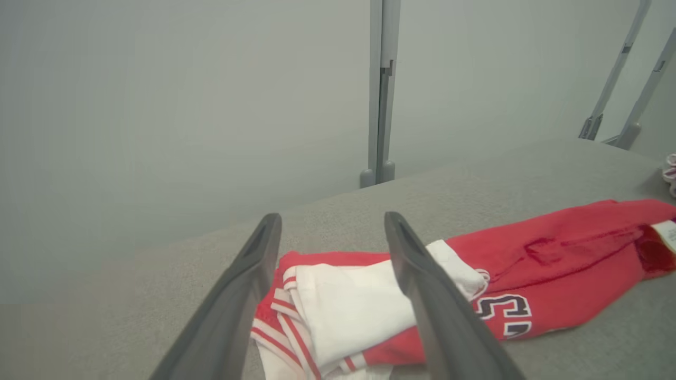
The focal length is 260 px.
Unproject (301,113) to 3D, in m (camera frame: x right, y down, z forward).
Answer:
(-0.079, -0.193, 0.558)

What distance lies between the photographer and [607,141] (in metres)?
1.03

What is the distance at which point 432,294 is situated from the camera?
0.239 ft

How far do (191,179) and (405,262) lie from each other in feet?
1.82

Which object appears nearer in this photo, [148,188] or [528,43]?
[148,188]

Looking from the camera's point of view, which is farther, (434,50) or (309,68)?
(434,50)

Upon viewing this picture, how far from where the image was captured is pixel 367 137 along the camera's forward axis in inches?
25.93

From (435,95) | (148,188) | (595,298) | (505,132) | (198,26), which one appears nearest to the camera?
(595,298)

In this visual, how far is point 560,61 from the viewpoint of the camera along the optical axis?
0.77 m

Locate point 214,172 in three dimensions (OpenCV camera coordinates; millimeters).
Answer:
(-262, -64, 543)

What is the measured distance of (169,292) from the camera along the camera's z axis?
26.2 centimetres

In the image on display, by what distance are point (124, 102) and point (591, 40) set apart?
1.27 metres

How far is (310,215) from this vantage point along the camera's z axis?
1.187ft

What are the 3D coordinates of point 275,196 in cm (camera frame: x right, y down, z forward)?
(-15.4, -1.6, 63.2)

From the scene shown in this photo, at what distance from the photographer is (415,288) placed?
0.08 metres

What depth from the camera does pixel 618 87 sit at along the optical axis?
0.91m

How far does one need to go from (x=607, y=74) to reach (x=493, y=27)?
0.64 m

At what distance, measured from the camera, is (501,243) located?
0.761ft

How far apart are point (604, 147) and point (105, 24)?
36.73 inches

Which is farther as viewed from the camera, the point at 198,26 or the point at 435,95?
the point at 435,95

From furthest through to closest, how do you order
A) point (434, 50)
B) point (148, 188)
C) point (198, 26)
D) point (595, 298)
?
1. point (434, 50)
2. point (148, 188)
3. point (198, 26)
4. point (595, 298)

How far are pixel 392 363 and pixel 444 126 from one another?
71.3 centimetres

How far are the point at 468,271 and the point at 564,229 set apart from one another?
13.2 cm
